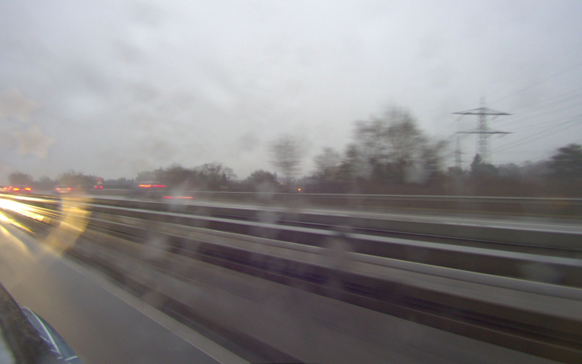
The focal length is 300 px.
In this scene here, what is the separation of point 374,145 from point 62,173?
37.8 m

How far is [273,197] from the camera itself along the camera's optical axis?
23775mm

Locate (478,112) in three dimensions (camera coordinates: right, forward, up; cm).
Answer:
(4778, 7518, 1643)

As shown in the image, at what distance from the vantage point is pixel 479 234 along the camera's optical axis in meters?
3.37

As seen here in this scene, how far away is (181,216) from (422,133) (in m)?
33.8

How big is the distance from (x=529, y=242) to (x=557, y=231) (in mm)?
296

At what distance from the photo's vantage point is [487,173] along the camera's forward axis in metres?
18.1

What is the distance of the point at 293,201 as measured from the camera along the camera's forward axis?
2291cm

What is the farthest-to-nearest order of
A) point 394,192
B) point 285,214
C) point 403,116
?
point 403,116
point 394,192
point 285,214

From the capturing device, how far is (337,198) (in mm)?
19974

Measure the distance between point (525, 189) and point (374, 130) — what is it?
73.8 feet

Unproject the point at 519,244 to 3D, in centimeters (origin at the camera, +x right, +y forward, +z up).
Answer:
(261, 340, -69)

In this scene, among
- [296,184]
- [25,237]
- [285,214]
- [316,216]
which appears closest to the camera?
[316,216]

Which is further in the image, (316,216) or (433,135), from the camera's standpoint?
(433,135)

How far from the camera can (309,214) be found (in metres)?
4.89

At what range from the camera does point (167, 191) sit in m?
25.4

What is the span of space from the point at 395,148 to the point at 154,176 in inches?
1509

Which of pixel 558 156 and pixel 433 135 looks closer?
pixel 433 135

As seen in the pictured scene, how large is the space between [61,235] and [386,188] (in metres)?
19.6

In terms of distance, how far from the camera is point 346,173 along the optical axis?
4044cm

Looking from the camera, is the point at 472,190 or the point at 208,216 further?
the point at 472,190

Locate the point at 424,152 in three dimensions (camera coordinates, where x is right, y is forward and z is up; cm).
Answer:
(1600, 3502, 323)

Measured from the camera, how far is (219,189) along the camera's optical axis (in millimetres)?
33610
